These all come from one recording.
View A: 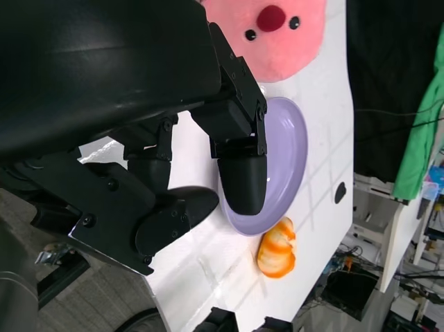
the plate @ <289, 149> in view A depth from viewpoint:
45 centimetres.
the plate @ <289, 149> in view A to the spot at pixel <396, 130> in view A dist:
61 centimetres.
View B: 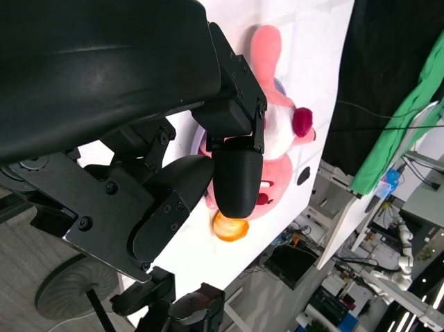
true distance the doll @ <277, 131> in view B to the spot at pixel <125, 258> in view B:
24 centimetres.
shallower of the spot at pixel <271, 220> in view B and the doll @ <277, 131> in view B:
The doll @ <277, 131> in view B.
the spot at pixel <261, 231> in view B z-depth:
71 centimetres.
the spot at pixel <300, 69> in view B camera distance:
47 centimetres.
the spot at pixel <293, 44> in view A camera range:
25 centimetres.
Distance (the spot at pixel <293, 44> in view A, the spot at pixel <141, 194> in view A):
21 centimetres.
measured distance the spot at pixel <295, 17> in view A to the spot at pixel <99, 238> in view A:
23 centimetres.
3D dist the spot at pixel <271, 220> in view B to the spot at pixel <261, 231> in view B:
4 centimetres.
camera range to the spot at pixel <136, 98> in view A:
7 centimetres.
